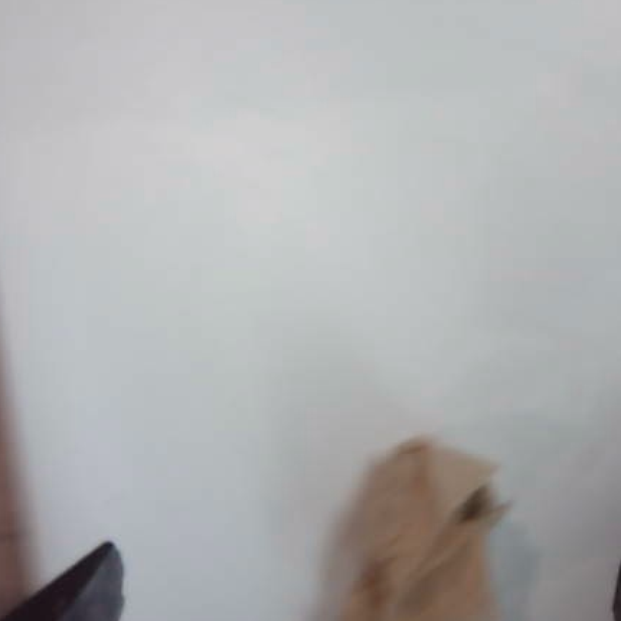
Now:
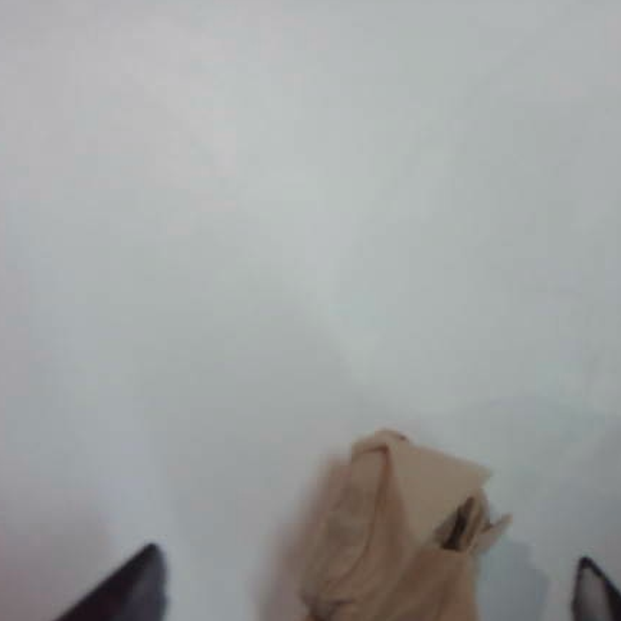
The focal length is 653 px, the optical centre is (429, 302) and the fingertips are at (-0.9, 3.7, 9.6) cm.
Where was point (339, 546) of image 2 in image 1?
[386, 520]
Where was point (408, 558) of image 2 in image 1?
[439, 527]
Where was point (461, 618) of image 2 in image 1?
[475, 574]
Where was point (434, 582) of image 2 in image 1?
[456, 545]
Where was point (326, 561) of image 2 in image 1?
[376, 530]
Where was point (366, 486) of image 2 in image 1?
[404, 476]
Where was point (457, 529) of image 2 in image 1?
[472, 508]
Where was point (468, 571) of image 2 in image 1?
[481, 538]
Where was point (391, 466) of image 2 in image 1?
[425, 460]
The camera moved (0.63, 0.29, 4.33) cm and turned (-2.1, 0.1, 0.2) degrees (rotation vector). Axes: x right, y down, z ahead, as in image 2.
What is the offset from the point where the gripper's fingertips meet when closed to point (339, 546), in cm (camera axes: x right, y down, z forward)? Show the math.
Match in image 1: (386, 520)
Lens distortion: small
Corrected for the turn = (386, 520) rotated by (2.1, -0.1, -0.2) degrees = (386, 494)
Shift in y = 494 - 546 = -52 px
Pixels from centre = 494 - 302 = 192 px
Depth = (focal length × move down - pixels from centre × move ahead) / shift = (653 × 0.29 - 192 × 4.33) / (-52) = (189.37 - 831.36) / (-52) = -641.99 / (-52) = 12.3 cm
Right of the camera = (x - centre x) × depth / focal length = (339 - 429) × 12.3 / 653 = -1.7 cm
Down from the camera = (y - centre y) × depth / focal length = (546 - 302) × 12.3 / 653 = 4.6 cm
Offset = (right, down, depth) - fingertips = (-1.7, 4.6, 12.3) - (-0.9, 3.7, 9.6) = (-0.8, 0.9, 2.7) cm
Would the fingertips close on that exact spot? no
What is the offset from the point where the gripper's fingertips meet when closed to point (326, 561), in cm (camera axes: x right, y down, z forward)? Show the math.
Match in image 1: (376, 530)
Lens distortion: small
Corrected for the turn = (376, 530) rotated by (2.1, -0.1, -0.2) degrees = (376, 504)
Shift in y = 504 - 561 = -57 px
Pixels from centre = 504 - 302 = 202 px
Depth = (focal length × move down - pixels from centre × move ahead) / shift = (653 × 0.29 - 202 × 4.33) / (-57) = (189.37 - 874.66) / (-57) = -685.29 / (-57) = 12.0 cm
Right of the camera = (x - centre x) × depth / focal length = (326 - 429) × 12.0 / 653 = -1.9 cm
Down from the camera = (y - centre y) × depth / focal length = (561 - 302) × 12.0 / 653 = 4.8 cm
Offset = (right, down, depth) - fingertips = (-1.9, 4.8, 12.0) - (-0.9, 3.7, 9.6) = (-1.0, 1.1, 2.4) cm
Would the fingertips close on that exact spot? no
